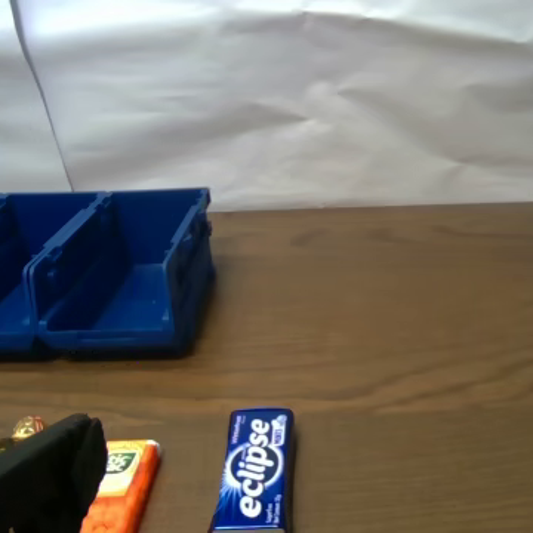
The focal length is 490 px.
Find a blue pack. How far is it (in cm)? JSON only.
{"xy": [253, 508], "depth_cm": 24.4}
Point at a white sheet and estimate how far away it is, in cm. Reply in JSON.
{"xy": [293, 102], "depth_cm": 55.7}
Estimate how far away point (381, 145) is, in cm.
59.0
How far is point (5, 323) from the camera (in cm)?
41.6
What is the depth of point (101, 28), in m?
0.504
